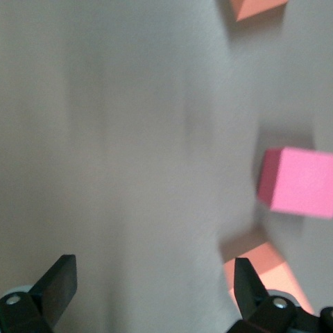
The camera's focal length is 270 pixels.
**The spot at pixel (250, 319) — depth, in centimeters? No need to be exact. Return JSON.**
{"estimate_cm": 9}

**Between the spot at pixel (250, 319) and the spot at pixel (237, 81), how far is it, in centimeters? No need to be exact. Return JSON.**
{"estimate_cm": 27}

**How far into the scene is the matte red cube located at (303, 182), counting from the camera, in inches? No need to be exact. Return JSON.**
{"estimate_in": 10}

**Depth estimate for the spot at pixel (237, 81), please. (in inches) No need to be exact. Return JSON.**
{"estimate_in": 12}

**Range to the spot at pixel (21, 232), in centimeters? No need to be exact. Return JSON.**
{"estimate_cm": 34}

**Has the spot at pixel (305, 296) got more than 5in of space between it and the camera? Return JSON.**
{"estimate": true}

